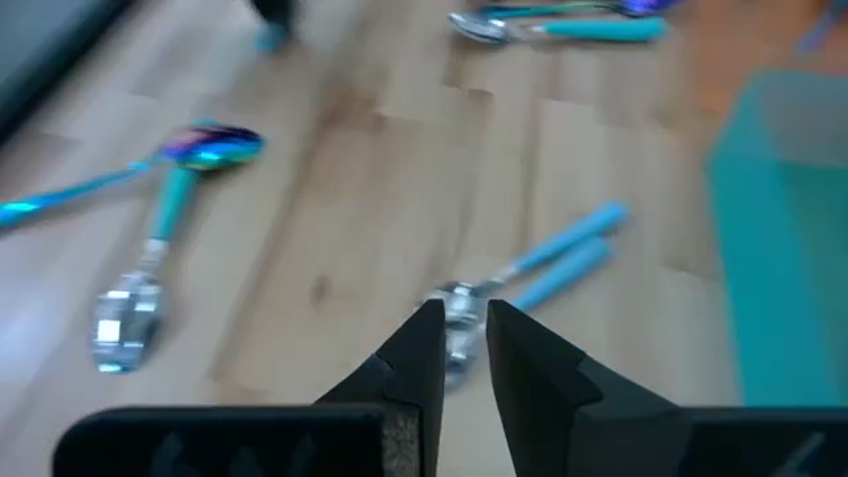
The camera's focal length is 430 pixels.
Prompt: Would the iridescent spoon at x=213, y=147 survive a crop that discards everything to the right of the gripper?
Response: yes

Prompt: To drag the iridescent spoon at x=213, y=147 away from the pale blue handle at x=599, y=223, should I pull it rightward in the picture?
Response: no

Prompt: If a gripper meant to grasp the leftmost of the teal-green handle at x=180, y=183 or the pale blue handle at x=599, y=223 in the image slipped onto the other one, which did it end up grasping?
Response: the pale blue handle

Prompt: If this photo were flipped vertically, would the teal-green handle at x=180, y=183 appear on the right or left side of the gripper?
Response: left

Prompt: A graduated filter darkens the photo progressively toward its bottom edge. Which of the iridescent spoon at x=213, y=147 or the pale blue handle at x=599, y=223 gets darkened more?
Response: the pale blue handle

